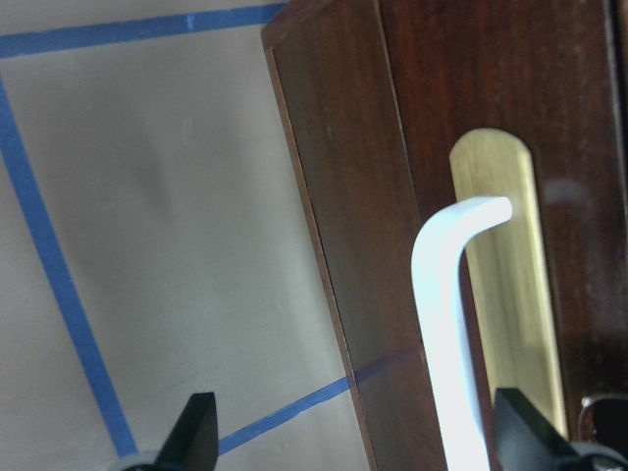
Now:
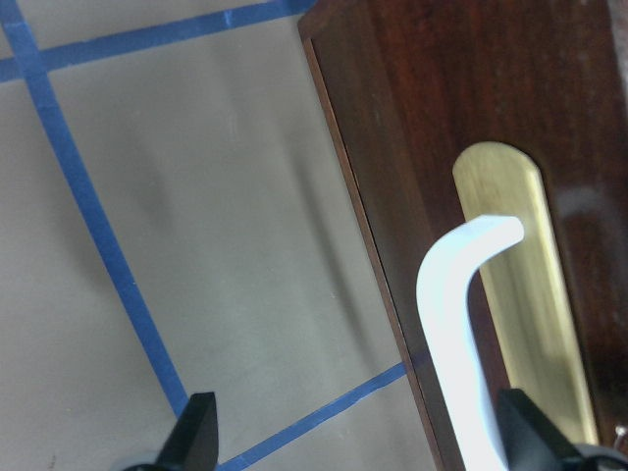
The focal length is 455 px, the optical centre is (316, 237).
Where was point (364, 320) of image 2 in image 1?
[309, 333]
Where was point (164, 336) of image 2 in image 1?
[99, 336]
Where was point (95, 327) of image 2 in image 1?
[26, 323]
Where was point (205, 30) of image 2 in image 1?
[165, 32]
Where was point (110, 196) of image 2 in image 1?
[52, 190]
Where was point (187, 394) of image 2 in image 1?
[119, 399]
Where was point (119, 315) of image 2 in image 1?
[52, 312]
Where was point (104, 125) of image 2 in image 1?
[52, 117]
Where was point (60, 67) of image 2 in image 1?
[10, 55]
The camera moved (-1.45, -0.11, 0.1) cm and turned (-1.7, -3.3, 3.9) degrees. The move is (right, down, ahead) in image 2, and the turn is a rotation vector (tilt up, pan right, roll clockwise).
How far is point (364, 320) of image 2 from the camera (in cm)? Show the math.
Match in image 1: (309, 333)
Lens distortion: small
Corrected for the turn = (309, 333) rotated by (1.7, 3.3, -3.9) degrees = (341, 318)
Shift in x = 341 - 364 = -23 px
Pixels from centre = 341 - 316 = 25 px
Depth = (focal length * move right - pixels from centre * move ahead) / shift = (455 * (-1.45) - 25 * 0.1) / (-23) = (-659.75 - 2.5) / (-23) = -662.25 / (-23) = 28.8 cm
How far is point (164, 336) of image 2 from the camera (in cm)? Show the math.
Match in image 1: (99, 336)
Lens distortion: small
Corrected for the turn = (99, 336) rotated by (1.7, 3.3, -3.9) degrees = (138, 333)
Shift in x = 138 - 164 = -26 px
Pixels from centre = 138 - 316 = -178 px
Depth = (focal length * move right - pixels from centre * move ahead) / shift = (455 * (-1.45) - (-178) * 0.1) / (-26) = (-659.75 - (-17.8)) / (-26) = -641.95 / (-26) = 24.7 cm
